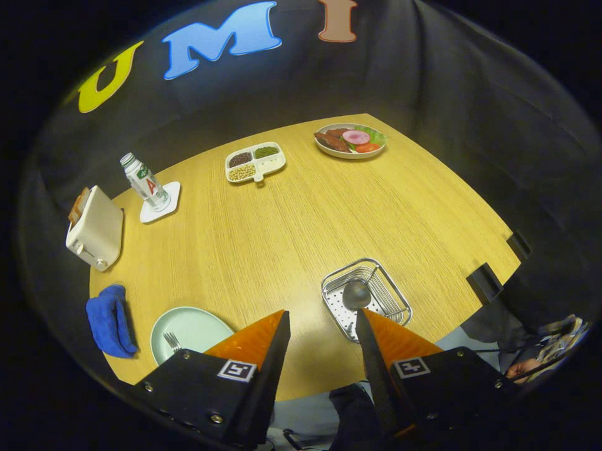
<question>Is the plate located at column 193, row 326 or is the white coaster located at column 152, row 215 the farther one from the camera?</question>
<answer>The white coaster</answer>
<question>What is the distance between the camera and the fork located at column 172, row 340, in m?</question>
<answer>~0.242 m</answer>
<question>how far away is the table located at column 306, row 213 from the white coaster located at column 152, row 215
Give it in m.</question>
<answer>~0.404 m</answer>
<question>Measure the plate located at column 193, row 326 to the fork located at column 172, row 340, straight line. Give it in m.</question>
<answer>~0.061 m</answer>
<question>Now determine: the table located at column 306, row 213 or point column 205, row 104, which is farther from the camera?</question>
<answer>Point column 205, row 104</answer>
